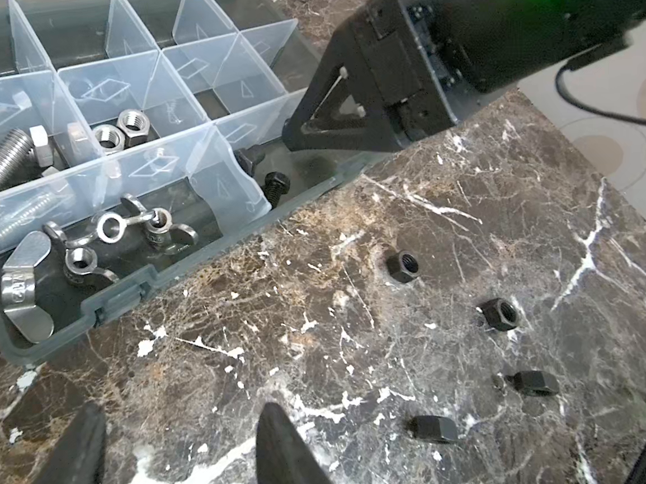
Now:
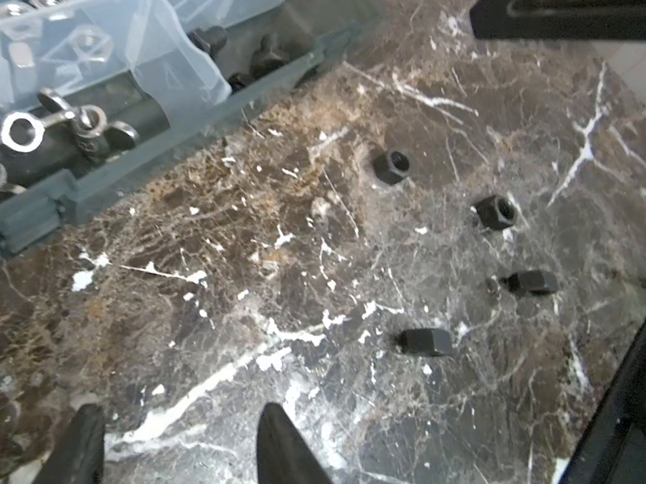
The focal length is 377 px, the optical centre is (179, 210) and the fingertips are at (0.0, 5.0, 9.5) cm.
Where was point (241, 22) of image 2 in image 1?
[275, 139]
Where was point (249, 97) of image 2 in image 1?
[283, 210]
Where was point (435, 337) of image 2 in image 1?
[442, 424]
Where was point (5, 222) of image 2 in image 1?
[108, 301]
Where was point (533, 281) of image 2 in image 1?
[534, 381]
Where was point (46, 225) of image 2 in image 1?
[132, 304]
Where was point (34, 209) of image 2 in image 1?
[128, 293]
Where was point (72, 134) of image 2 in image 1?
[144, 229]
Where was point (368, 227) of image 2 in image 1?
[382, 320]
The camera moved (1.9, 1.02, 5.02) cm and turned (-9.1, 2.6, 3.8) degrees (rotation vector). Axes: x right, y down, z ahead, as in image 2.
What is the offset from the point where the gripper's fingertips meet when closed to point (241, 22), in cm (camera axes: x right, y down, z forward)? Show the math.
Same point in image 1: (275, 139)
Lens distortion: small, but non-square pixels can throw off triangulation
Depth ≈ 26.5 cm
Right of the camera ≈ 4.4 cm
Down from the camera ≈ -12.5 cm
From the fingertips = (right, down, depth) - fingertips = (4.4, -12.5, 26.5) - (0.0, 5.0, 9.5) = (4.4, -17.5, 17.0) cm
Is that point where the fingertips would close? no
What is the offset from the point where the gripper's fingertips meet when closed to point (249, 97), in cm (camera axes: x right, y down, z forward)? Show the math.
Same point in image 1: (283, 210)
Lens distortion: small, but non-square pixels can throw off triangulation
Depth ≈ 17.7 cm
Right of the camera ≈ 3.3 cm
Down from the camera ≈ -5.0 cm
From the fingertips = (right, down, depth) - fingertips = (3.3, -5.0, 17.7) - (0.0, 5.0, 9.5) = (3.3, -10.0, 8.2) cm
Is that point where the fingertips would close? no
